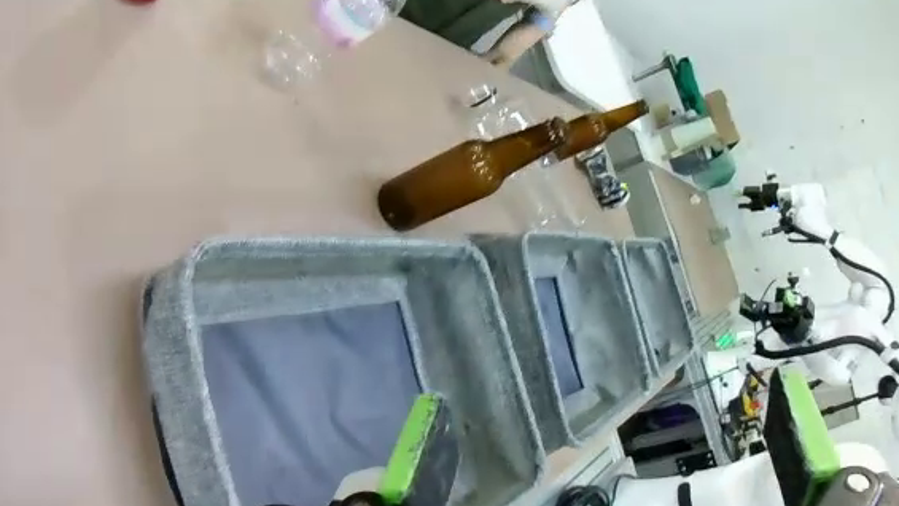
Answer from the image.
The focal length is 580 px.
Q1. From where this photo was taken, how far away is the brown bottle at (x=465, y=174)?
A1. I'd estimate 49.0cm.

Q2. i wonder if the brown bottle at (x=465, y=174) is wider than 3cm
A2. Yes

